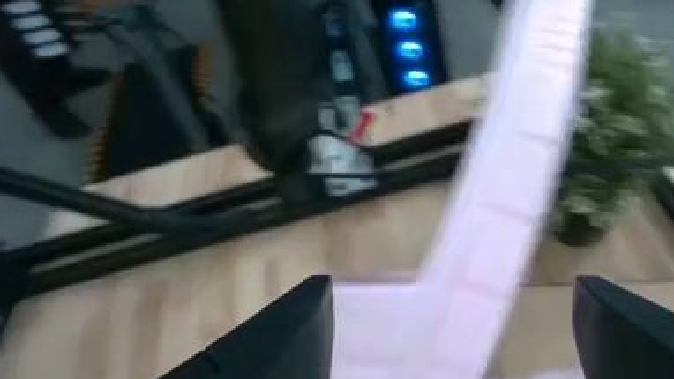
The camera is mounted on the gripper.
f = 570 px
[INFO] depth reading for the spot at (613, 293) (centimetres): 9.0
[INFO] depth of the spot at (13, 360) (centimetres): 66.1
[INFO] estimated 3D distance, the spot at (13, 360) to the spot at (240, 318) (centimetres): 25.8
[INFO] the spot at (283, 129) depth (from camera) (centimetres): 59.2
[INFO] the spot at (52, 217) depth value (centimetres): 81.3
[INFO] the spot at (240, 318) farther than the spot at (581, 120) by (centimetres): 20.0
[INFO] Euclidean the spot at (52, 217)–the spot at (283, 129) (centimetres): 40.2
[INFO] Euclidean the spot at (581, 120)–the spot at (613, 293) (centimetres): 35.5
